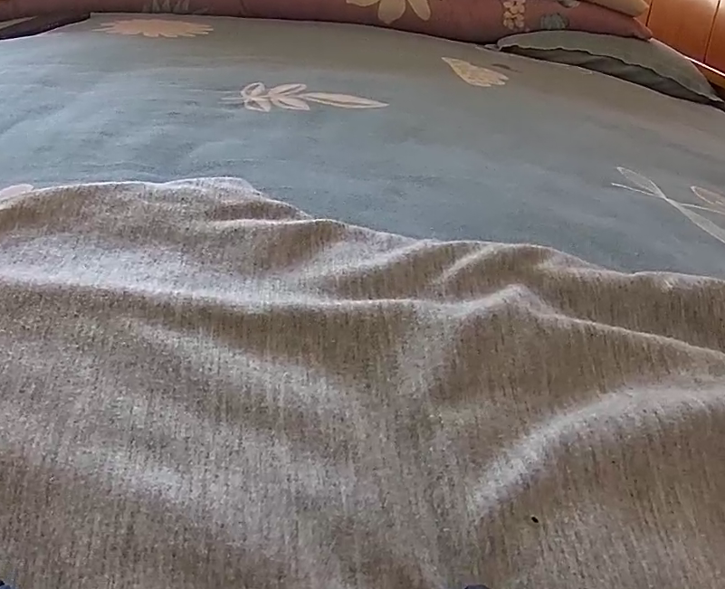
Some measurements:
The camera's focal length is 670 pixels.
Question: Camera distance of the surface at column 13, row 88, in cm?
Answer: Approximately 50.3 centimetres.

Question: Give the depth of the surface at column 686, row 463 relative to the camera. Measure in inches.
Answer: 7.1 inches from the camera.

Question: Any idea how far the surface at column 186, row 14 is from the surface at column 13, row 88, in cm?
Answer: Estimated: 49.6 centimetres.

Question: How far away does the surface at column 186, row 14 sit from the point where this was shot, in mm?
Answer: It's roughly 934 millimetres from the lens.

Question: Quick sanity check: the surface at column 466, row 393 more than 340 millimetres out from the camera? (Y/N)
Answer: N

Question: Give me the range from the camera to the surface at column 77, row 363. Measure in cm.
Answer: The depth is 18.5 centimetres.

